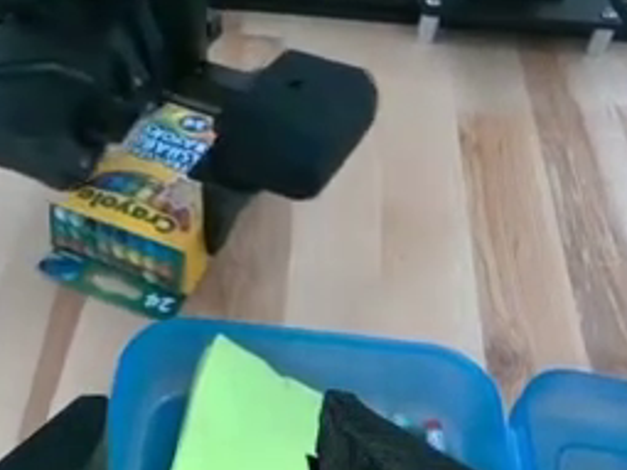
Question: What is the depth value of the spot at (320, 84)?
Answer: 313 millimeters

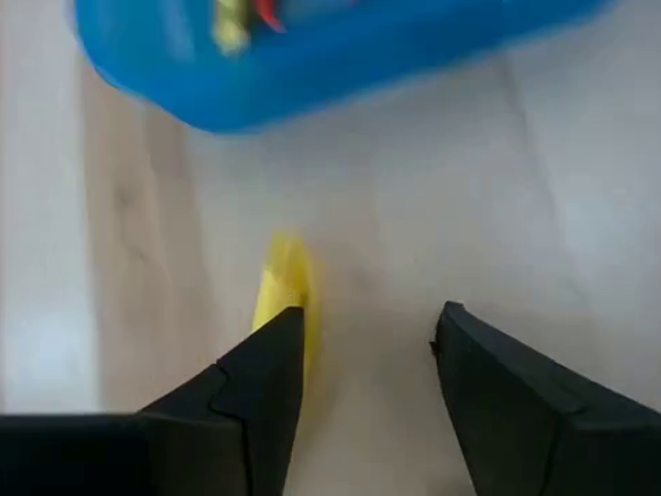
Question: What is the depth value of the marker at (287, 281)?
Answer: 112 millimeters

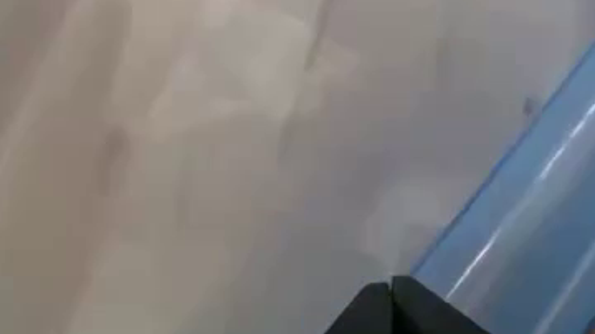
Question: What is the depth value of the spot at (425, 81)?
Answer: 181 millimeters

